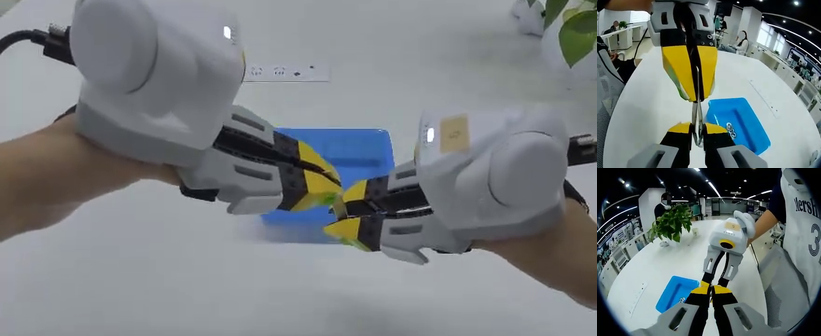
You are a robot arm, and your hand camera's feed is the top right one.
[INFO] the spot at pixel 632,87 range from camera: 24 cm
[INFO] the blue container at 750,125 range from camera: 22 cm
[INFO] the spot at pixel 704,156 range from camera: 16 cm
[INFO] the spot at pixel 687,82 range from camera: 7 cm
